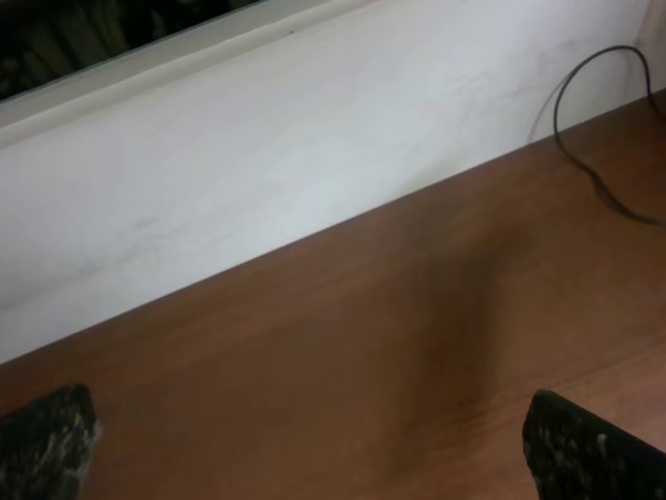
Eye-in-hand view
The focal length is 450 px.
1. From the camera, how far is the spot at pixel (42, 210)?
1. 60 centimeters
2. 40 centimeters
1
2. What's the camera depth reading for the spot at pixel (532, 152)?
1. 86 centimeters
2. 436 centimeters
3. 254 centimeters
4. 148 centimeters
1
3. Which is the more distant of the spot at pixel (242, 104) and the spot at pixel (609, 114)?
1. the spot at pixel (242, 104)
2. the spot at pixel (609, 114)
2
